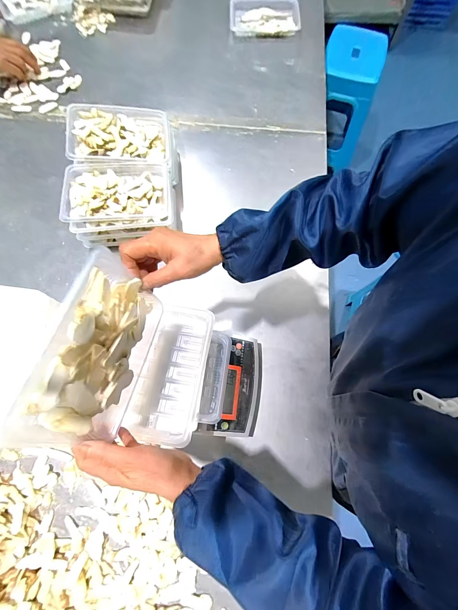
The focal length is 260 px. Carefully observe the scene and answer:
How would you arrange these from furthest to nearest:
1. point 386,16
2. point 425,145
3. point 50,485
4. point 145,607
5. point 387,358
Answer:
point 386,16 > point 50,485 > point 145,607 > point 425,145 > point 387,358

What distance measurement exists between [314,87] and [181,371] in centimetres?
87.4

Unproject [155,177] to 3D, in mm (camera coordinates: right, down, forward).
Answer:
(-158, -262, 620)

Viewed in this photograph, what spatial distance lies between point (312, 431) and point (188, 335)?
1.014 feet

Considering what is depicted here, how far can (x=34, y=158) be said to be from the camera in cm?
73.8

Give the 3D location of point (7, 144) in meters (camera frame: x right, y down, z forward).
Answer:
(-0.570, -0.394, 0.759)

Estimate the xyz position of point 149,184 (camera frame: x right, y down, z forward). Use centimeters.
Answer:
(-16.3, -23.8, 59.3)

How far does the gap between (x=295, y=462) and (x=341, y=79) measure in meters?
1.493

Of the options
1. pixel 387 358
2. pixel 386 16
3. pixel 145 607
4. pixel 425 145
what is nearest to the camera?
pixel 387 358

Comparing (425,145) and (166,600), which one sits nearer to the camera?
(425,145)

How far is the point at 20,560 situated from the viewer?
0.384m

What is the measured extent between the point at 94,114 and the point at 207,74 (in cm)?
36.7

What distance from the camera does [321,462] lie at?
44.8cm

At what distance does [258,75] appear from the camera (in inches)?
33.00

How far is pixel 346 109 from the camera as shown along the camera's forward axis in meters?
1.639

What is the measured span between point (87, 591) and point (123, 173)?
78.1cm

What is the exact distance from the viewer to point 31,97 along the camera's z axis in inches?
32.02

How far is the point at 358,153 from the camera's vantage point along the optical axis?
167.1 centimetres

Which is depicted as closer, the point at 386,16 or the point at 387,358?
the point at 387,358

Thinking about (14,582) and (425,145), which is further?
(14,582)

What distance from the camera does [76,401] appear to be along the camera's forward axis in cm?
28.1

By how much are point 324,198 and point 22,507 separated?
691 mm

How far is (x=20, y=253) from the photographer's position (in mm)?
641
